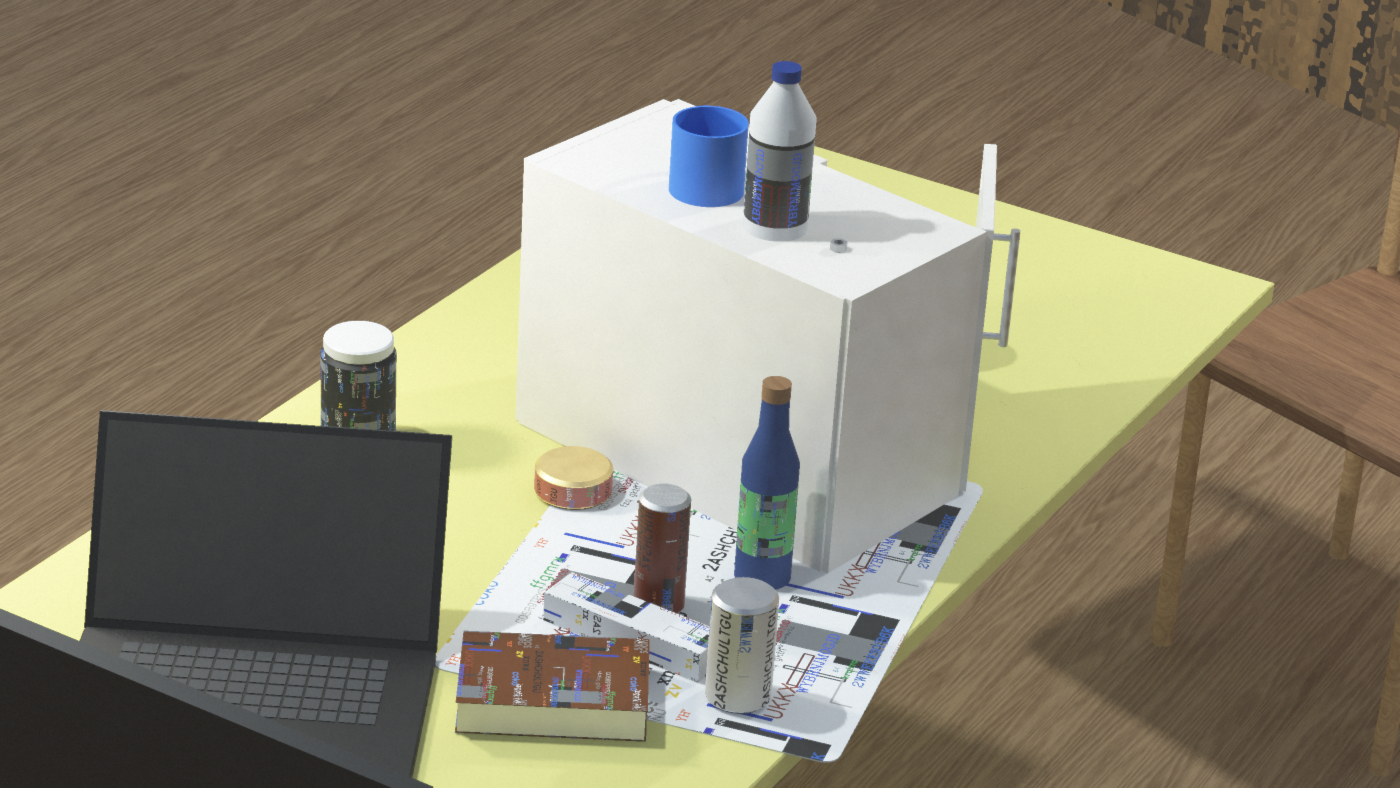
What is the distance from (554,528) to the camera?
11.939 ft

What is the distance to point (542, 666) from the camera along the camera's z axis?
334.4cm

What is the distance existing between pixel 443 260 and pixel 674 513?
2.205 m

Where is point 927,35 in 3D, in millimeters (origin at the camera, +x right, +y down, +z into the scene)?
(434, -683, 6508)

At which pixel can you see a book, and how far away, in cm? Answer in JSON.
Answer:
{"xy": [553, 686], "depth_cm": 331.5}

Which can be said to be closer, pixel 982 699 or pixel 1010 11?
pixel 982 699

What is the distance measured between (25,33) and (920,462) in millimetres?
3100

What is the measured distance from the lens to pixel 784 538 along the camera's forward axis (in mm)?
3530

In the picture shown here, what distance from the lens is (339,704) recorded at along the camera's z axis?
3309 mm

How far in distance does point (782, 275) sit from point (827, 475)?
0.218 meters

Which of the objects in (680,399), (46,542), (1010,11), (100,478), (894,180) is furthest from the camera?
(1010,11)

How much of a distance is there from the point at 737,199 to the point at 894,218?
0.549ft

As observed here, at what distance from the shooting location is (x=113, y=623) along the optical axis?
340.3cm

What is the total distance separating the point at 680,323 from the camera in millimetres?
3604

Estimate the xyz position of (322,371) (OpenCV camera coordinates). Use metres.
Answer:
(-0.409, -0.024, 3.698)

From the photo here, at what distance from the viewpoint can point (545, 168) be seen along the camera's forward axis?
12.020ft

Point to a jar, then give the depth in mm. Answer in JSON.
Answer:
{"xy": [358, 377], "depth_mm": 3674}

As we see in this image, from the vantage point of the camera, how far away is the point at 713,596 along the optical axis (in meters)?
3.317

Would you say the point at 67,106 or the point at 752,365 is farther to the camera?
the point at 67,106
